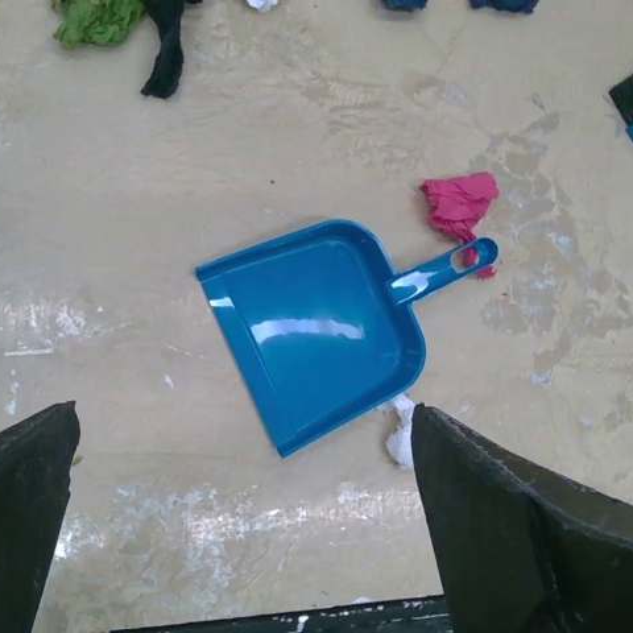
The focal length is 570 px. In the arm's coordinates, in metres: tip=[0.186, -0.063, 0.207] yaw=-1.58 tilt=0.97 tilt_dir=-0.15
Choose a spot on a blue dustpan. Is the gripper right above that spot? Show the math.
Blue dustpan: at (310, 297)
Going straight down, the gripper lands at: (190, 397)
Error right in the image ≈ 0.074 m
Error up in the image ≈ 0.063 m
Image right, in the arm's axes = (cos(yaw), sin(yaw)) = (cos(-1.58), sin(-1.58)) = (-0.009, -1.000)
Image up, in the arm's axes = (-sin(yaw), cos(yaw)) = (1.000, -0.009)
Move = error right × image right + error up × image up = 0.074 × (-0.009, -1.000) + 0.063 × (1.000, -0.009) = (0.062, -0.075) m
New position = tip + move = (0.186, -0.063) + (0.062, -0.075) = (0.248, -0.138) m
Distance to move = √(0.062² + (-0.075)²) = 0.097 m
Lined up (within 0.02 m)? 0.097 ≥ 0.02, so no
